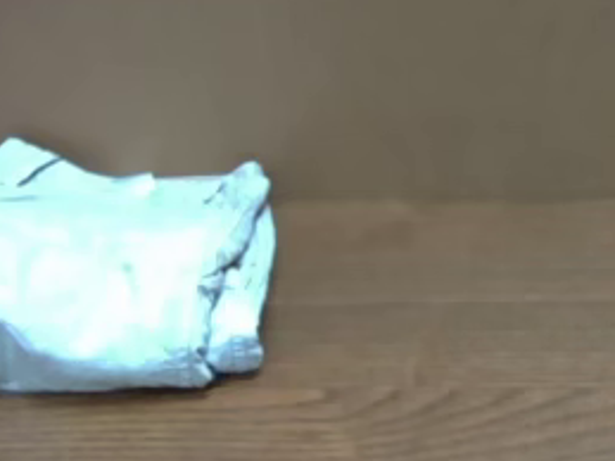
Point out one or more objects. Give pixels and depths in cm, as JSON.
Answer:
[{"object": "brown cardboard wall", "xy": [473, 10], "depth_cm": 54.4}]

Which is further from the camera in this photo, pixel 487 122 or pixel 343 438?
pixel 487 122

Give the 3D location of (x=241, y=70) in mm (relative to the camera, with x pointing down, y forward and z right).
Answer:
(-117, 601, -46)

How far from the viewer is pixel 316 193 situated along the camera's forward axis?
637 millimetres

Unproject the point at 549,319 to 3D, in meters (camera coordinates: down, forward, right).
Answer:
(0.053, 0.441, 0.144)

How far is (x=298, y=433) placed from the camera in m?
0.379

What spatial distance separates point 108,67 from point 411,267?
0.277 m

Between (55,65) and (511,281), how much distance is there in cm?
37.7

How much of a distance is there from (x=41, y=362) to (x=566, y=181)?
0.392 meters

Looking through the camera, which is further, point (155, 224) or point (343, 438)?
point (155, 224)

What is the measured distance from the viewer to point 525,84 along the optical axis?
0.560m

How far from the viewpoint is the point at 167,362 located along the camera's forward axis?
0.404 metres

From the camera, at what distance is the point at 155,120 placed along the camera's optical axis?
2.079 feet

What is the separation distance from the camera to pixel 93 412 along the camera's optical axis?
41.7cm

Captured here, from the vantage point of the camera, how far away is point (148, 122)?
63.6cm

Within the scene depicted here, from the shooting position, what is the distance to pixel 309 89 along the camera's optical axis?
1.957ft

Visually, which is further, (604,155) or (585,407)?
(604,155)

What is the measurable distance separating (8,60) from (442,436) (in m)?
0.450
